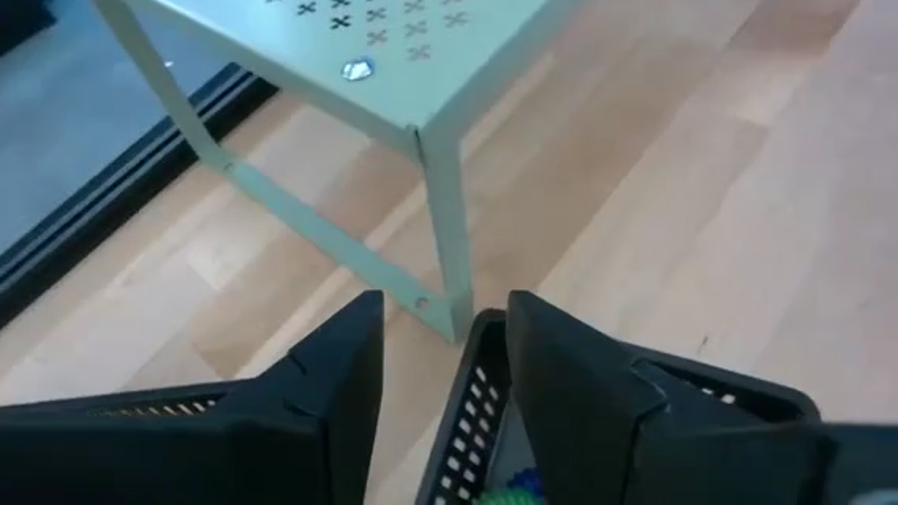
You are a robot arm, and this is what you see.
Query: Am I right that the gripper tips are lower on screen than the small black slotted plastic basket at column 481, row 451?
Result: No
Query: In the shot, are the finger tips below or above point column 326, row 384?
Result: Above
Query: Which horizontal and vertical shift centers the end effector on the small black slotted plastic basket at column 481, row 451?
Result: Right: 2cm and down: 10cm
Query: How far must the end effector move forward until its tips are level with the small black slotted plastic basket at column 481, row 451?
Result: 7cm
